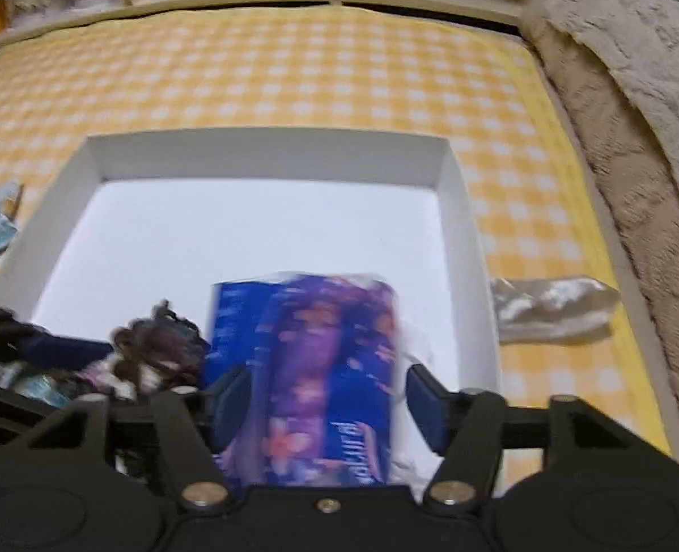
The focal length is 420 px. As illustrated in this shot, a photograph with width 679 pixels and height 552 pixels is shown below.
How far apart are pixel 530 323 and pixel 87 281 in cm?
32.3

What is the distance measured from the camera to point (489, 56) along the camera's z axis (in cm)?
48.5

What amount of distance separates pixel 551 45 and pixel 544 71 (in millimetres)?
49

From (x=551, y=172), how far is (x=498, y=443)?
14.56 inches

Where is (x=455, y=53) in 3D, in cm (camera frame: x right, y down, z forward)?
(15.3, -29.0, 48.2)

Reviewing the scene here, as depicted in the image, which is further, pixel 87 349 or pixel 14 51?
pixel 14 51

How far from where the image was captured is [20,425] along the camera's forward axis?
0.098 meters

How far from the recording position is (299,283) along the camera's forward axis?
21.1 centimetres

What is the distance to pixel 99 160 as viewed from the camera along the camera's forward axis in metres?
0.330

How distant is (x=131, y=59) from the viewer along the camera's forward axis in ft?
1.544

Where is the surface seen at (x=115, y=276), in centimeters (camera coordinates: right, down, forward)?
(-16.7, 0.1, 28.4)

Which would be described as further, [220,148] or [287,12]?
[287,12]

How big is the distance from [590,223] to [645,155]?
0.087 meters

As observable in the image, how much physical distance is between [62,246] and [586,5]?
60.4 cm

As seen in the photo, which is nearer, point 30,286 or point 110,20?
point 30,286

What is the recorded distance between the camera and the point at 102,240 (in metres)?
0.305

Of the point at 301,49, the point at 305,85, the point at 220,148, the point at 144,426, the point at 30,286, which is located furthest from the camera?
the point at 301,49

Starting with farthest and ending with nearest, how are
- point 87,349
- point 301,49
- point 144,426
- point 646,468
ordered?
point 301,49 > point 87,349 > point 144,426 > point 646,468

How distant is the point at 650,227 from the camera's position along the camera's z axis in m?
0.290

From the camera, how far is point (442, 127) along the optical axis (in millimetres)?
392

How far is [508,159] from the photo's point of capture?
37.2 centimetres

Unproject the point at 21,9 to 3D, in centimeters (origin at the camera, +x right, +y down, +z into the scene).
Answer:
(-67.5, -56.2, 56.4)

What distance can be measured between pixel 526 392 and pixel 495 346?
0.071 metres
